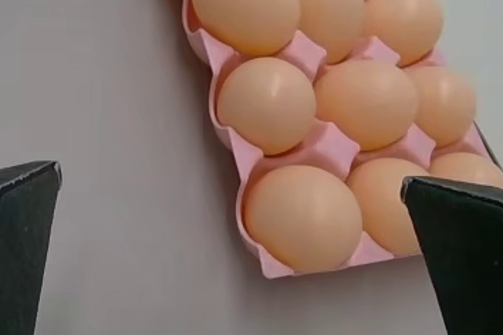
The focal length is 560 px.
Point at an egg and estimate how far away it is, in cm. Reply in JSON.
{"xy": [303, 212], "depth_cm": 19.7}
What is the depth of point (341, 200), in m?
0.202
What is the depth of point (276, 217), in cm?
19.8
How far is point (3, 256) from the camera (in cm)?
7.4
